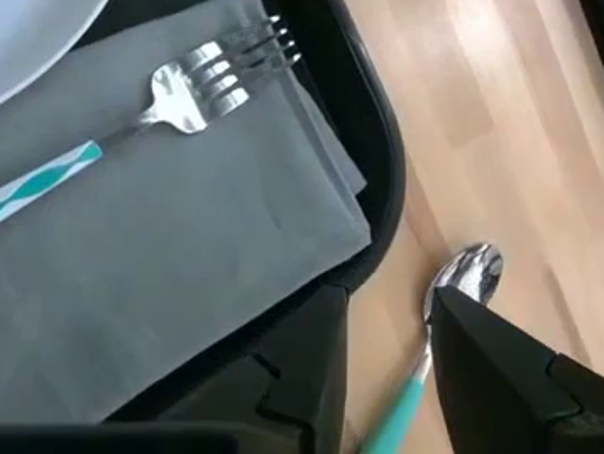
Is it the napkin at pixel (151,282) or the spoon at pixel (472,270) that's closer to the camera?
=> The napkin
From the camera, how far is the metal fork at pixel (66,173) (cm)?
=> About 19.9 centimeters
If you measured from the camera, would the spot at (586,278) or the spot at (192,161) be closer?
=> The spot at (192,161)
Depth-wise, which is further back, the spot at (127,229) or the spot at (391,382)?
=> The spot at (391,382)
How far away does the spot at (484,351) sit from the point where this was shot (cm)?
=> About 7.5 centimeters
